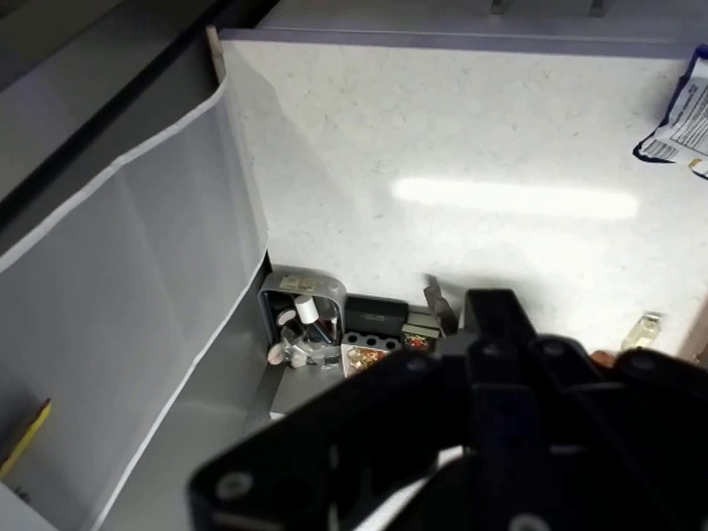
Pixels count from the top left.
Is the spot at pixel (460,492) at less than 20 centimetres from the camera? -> Yes.
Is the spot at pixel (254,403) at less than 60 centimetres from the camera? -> No.
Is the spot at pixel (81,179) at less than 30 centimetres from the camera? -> No.
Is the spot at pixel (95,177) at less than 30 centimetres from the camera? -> No.
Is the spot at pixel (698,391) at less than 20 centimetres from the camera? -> Yes.
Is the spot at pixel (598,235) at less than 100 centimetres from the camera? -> Yes.
